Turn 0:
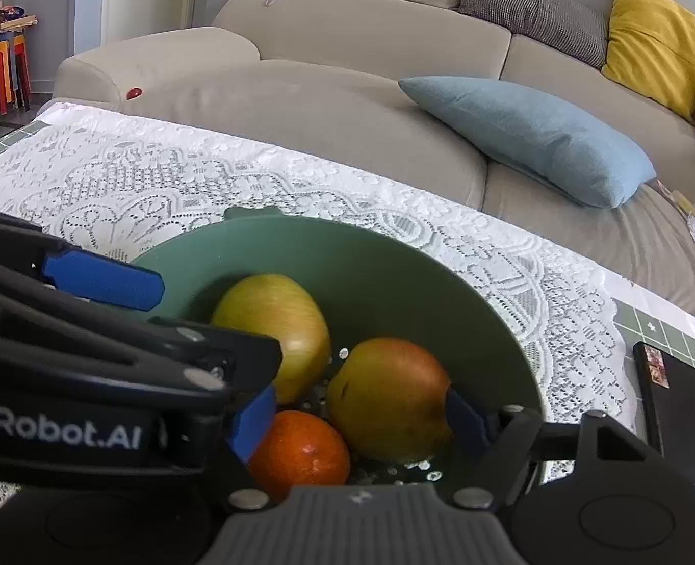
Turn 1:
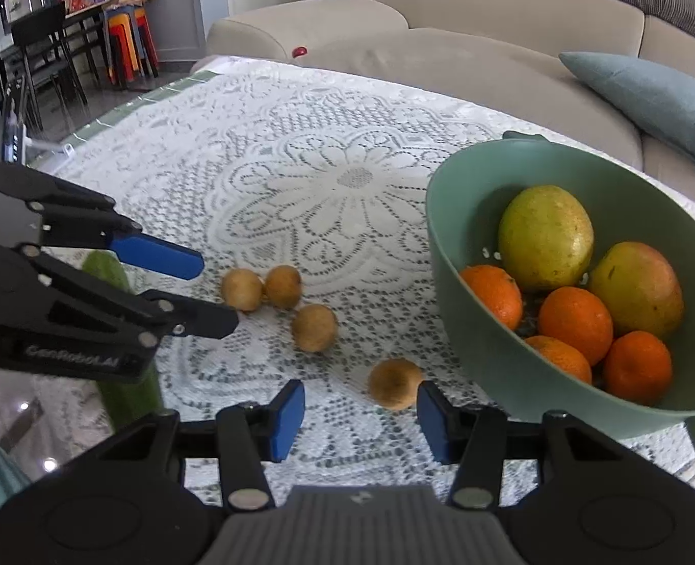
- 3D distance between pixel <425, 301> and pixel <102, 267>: 21 cm.
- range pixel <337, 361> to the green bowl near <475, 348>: 9 cm.
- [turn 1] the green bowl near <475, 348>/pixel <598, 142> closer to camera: The green bowl near <475, 348>.
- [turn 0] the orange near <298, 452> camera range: 13 cm.
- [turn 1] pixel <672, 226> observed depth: 18 cm.
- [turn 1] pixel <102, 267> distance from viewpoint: 21 cm.
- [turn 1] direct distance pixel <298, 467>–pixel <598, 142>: 58 cm.
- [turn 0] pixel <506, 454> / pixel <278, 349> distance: 8 cm.
